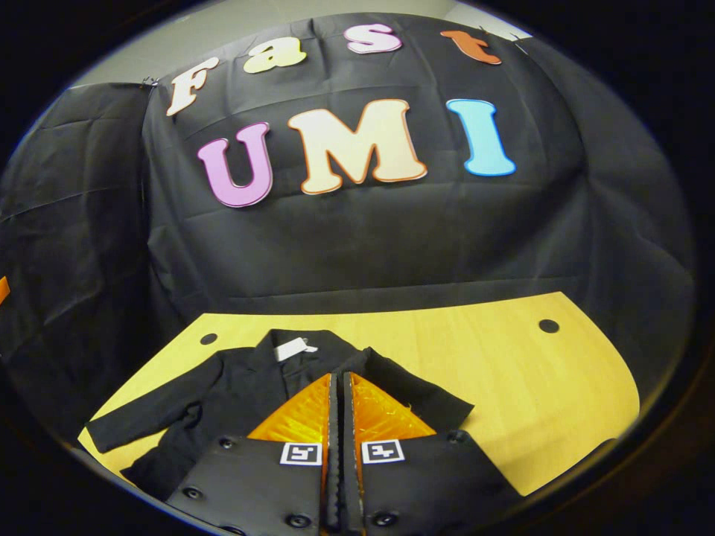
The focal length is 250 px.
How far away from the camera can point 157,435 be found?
207 millimetres

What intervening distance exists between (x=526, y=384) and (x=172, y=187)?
1.218 metres

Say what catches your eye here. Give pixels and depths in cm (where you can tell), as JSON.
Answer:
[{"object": "small white label", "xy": [294, 347], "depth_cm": 49.9}, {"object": "jacket", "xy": [220, 394], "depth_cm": 33.9}, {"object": "wooden table", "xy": [532, 387]}]

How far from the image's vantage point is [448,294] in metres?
0.775

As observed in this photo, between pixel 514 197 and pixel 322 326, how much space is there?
0.697 metres

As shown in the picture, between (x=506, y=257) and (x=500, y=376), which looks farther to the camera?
(x=506, y=257)

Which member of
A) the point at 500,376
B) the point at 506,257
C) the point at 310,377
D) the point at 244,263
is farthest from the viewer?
the point at 244,263

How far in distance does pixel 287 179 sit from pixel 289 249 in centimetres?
25.6

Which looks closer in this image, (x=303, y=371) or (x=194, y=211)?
(x=303, y=371)

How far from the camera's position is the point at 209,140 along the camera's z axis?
628 mm

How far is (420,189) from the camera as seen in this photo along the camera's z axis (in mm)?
652

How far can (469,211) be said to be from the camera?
2.149 feet

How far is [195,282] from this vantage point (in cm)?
85.6

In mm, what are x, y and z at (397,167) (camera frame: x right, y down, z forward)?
(117, -323, 634)

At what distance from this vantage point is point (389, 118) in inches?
22.72

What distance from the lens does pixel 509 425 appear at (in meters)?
0.223

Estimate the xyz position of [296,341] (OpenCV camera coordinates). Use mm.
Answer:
(-137, 186, 518)

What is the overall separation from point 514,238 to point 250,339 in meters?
0.836
